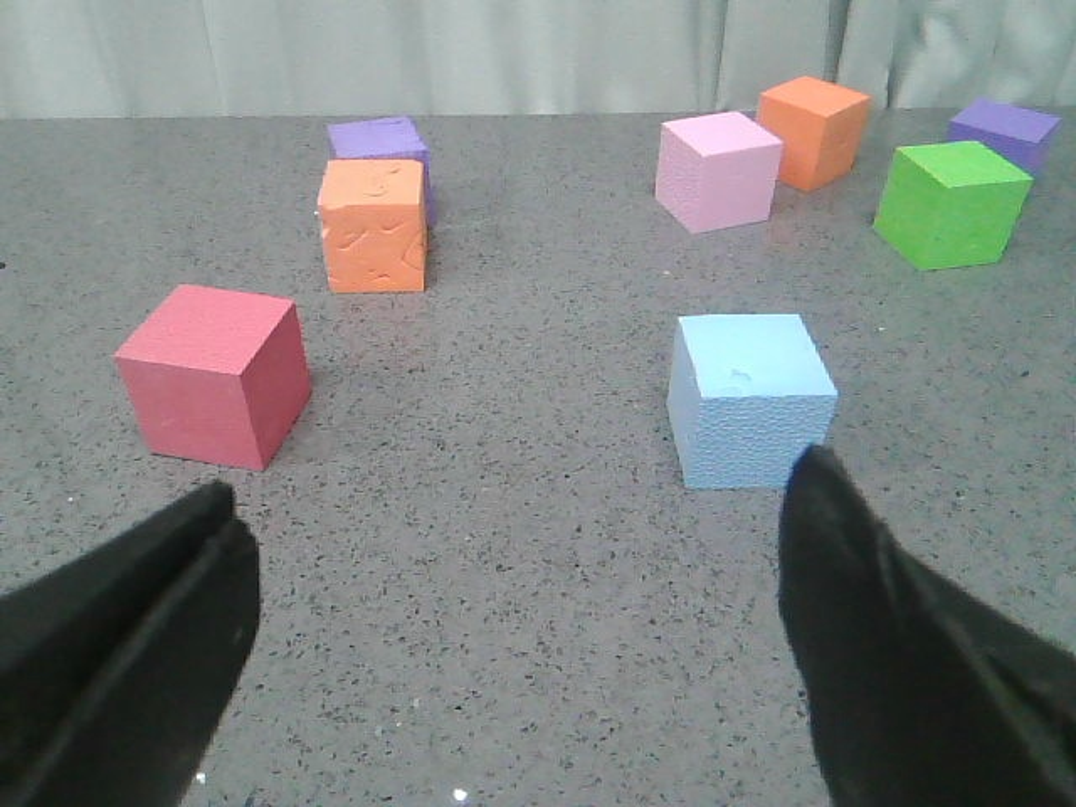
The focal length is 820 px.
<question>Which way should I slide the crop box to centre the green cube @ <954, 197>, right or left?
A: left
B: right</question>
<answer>B: right</answer>
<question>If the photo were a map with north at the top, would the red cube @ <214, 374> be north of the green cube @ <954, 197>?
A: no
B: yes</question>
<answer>A: no</answer>
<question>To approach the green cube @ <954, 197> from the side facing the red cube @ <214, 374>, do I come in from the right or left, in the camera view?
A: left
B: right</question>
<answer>A: left</answer>
